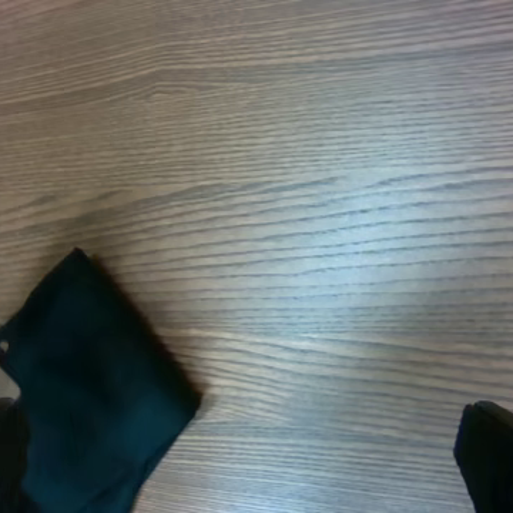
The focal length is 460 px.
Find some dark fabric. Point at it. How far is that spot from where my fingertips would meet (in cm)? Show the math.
Where the fingertips would meet: at (241, 424), depth ≈ 9.5 cm
Dark fabric: at (109, 403), depth ≈ 38.3 cm
Ahead = object depth − fingertip depth = 38.3 − 9.5 = 28.8 cm
Right of the fingertips ≈ -11.0 cm
Down from the fingertips ≈ 8.9 cm
Straight-line distance = √(ahead² + right² + down²) = √(28.8² + (-11.0)² + 8.9²) = 32.1 cm
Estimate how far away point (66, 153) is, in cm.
43.0
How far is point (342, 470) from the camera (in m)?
0.346
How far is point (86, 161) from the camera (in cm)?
42.3
